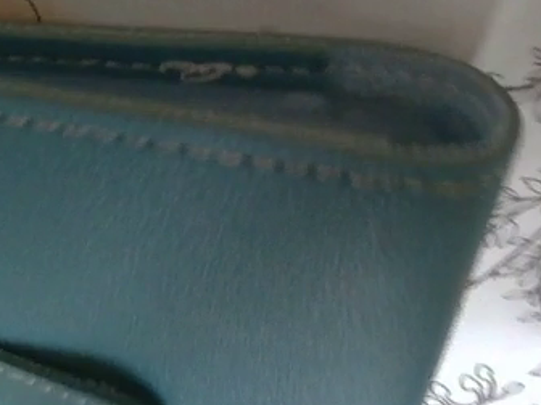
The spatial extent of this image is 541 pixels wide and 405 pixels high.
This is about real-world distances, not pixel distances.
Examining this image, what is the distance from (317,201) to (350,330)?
19 mm

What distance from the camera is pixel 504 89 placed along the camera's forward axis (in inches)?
2.91

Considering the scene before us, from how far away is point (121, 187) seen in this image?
6.3 centimetres

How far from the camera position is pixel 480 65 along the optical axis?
72mm

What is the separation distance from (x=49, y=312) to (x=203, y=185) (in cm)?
3.1

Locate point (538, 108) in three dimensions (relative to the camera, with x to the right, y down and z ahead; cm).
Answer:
(3.3, -1.2, 7.6)

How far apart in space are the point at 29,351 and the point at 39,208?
0.03 meters

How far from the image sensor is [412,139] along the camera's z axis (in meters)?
0.06

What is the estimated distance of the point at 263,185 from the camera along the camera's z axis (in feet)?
0.20

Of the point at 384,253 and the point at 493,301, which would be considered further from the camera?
the point at 493,301

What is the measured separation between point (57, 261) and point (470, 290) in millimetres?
62

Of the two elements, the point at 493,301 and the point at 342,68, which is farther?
the point at 493,301

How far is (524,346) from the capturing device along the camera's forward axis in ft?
0.35

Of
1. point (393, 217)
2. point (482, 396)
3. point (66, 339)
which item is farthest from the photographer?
point (482, 396)

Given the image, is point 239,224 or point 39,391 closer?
point 239,224

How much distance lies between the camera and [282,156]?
0.191 feet

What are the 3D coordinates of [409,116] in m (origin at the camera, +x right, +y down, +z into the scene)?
(0.015, -0.009, 0.067)

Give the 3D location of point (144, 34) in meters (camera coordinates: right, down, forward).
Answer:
(-0.014, -0.019, 0.070)

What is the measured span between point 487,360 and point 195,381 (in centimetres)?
5.6

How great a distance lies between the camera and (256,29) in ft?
0.23

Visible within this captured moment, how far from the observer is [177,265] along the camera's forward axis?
0.07 m

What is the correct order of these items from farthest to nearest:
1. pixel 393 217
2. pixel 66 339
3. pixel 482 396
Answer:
pixel 482 396 → pixel 66 339 → pixel 393 217
